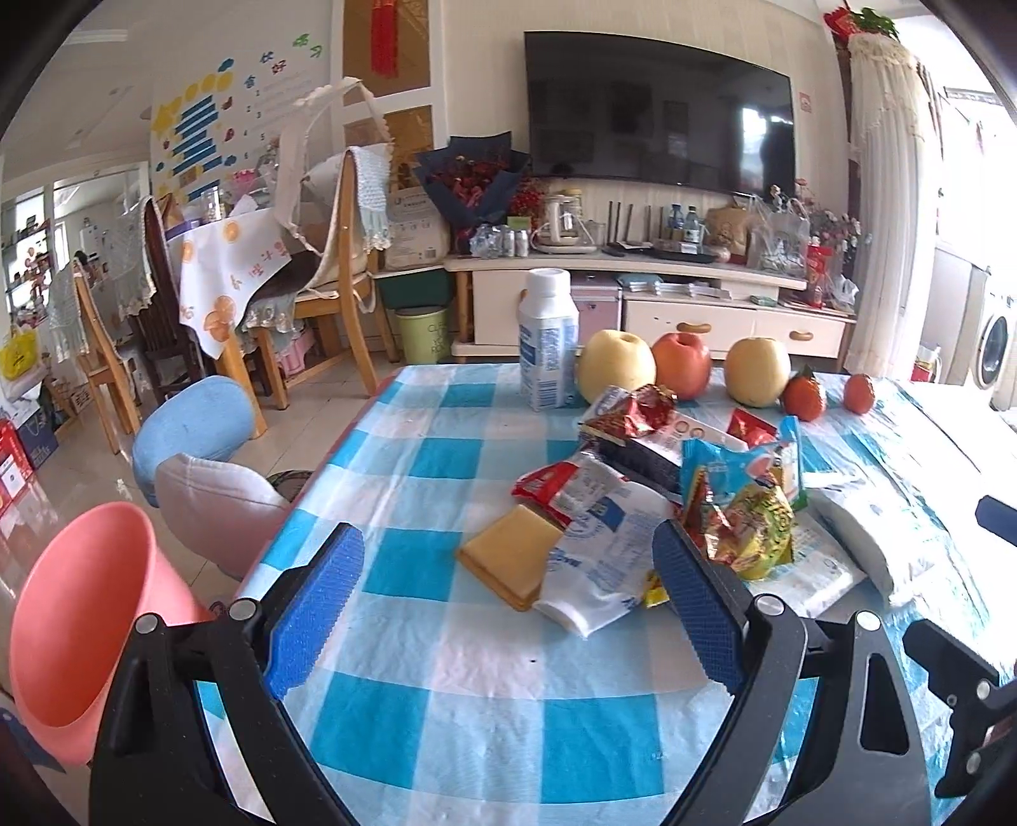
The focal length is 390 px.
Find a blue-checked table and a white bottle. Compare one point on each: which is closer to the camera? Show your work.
Blue-checked table: pixel (445, 635), depth ~ 18.8 cm
White bottle: pixel (548, 344), depth ~ 35.5 cm
Depths: 18.8 < 35.5
Closer: blue-checked table
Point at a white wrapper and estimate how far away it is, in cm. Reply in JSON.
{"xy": [597, 559], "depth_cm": 20.3}
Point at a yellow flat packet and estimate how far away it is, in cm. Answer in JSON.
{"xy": [511, 559], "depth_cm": 22.4}
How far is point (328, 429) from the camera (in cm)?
125.1
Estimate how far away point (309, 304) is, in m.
1.184
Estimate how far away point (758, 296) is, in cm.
130.4
